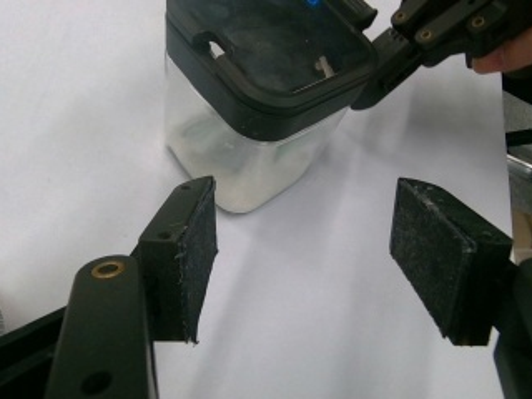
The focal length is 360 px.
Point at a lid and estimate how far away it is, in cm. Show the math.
Position in the image: (273, 57)
Opposite edges: (182, 70), (371, 70)
Span in the image = 371 - 182 = 189 px
Physical span ≈ 7.8 cm
Depth = focal length * physical span / span in the image = 360 * 7.8 / 189 = 14.9 cm
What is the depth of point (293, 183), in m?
0.21
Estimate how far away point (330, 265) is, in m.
0.20
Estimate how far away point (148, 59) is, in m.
0.24
